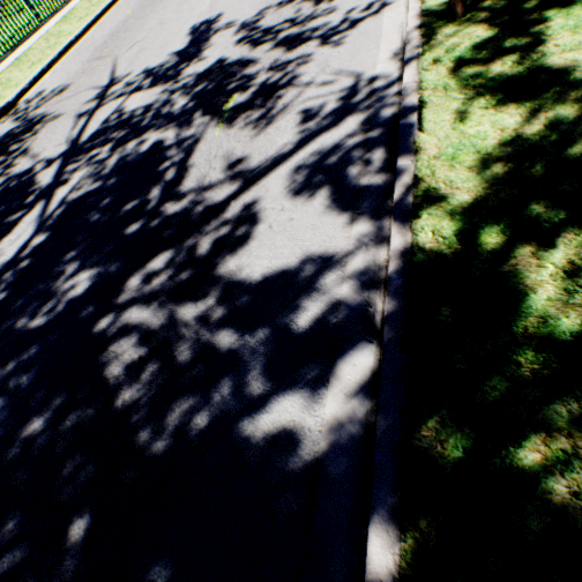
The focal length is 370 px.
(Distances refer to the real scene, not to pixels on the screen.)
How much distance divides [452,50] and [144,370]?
4.82 meters

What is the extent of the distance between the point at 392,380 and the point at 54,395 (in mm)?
2903

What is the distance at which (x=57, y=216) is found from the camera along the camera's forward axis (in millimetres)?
5066

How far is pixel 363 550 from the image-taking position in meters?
1.96

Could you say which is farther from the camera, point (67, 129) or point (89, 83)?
point (89, 83)

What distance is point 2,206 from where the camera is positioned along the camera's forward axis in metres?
5.75

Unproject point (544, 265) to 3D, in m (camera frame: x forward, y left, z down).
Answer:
(2.54, -1.71, -0.17)

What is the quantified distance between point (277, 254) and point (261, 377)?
48.1 inches

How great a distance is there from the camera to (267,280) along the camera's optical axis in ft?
10.9

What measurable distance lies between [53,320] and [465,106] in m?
4.70

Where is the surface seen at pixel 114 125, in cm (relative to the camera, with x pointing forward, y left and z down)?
(632, 296, -276)

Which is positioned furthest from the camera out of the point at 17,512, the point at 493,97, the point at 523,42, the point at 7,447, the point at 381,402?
the point at 523,42

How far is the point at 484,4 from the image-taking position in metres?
4.86

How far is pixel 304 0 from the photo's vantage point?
23.4ft

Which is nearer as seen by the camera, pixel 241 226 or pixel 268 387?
pixel 268 387

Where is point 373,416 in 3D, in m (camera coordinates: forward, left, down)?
(2.37, -0.54, 0.82)

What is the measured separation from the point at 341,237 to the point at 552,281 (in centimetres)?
162

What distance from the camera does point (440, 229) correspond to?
117 inches

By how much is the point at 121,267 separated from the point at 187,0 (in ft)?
29.0

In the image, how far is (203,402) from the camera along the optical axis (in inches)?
109

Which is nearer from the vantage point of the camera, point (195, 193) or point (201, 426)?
point (201, 426)

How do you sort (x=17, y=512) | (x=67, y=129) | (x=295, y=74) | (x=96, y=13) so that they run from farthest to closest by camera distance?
(x=96, y=13)
(x=67, y=129)
(x=295, y=74)
(x=17, y=512)

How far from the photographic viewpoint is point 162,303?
351 centimetres
